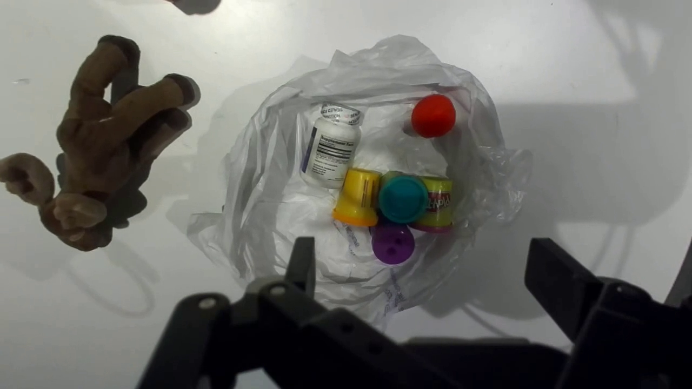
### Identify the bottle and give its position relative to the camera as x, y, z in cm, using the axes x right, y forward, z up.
[-1.8, 39.3, 4.5]

